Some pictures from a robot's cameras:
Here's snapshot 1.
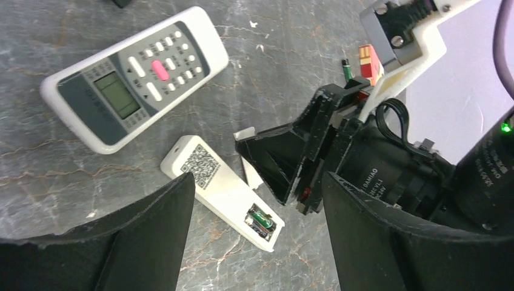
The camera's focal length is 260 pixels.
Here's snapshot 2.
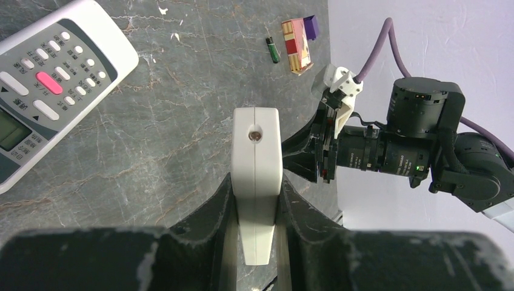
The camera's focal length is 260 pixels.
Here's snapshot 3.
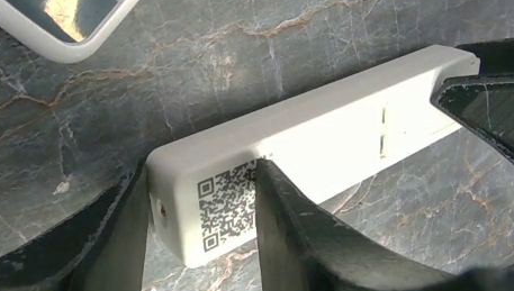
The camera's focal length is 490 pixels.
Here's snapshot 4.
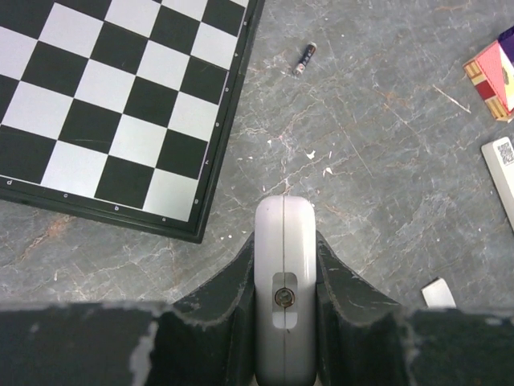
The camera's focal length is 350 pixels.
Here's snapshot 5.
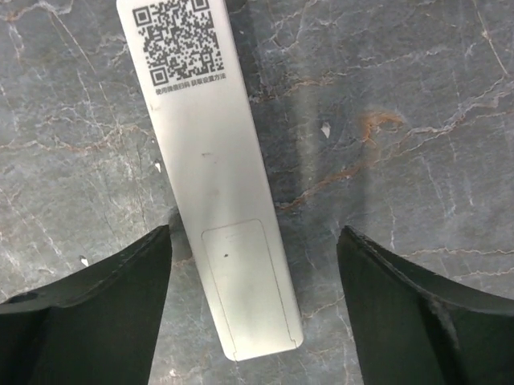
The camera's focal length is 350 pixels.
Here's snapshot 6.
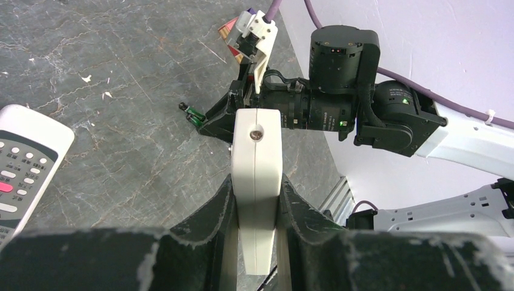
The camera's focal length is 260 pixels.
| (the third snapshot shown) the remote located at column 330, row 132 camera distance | 16.7 centimeters |
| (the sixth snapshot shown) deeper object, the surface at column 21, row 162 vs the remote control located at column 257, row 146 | The surface at column 21, row 162 |
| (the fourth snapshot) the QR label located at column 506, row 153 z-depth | 41.8 centimeters |
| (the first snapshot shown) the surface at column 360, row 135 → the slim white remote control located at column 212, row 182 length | 11.9 centimeters |
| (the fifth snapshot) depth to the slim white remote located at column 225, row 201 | 13.0 centimeters |
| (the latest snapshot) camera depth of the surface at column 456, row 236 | 3.5 centimeters |
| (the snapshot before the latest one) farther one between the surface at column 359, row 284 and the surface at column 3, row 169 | The surface at column 3, row 169 |
